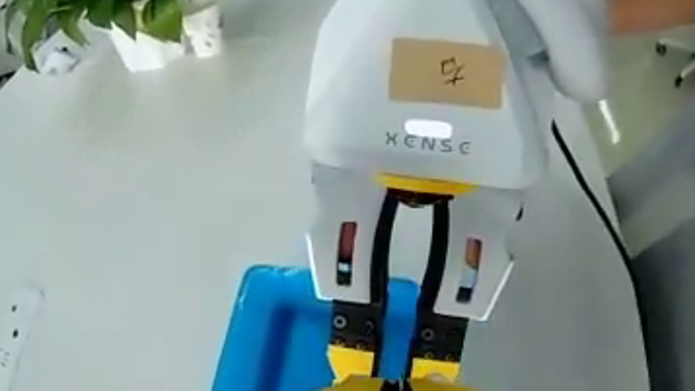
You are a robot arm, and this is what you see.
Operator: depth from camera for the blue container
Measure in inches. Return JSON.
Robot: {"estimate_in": 10.8}
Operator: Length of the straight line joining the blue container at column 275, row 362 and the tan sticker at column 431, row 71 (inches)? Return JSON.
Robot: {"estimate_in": 10.1}
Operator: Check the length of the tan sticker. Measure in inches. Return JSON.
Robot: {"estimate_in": 1.0}
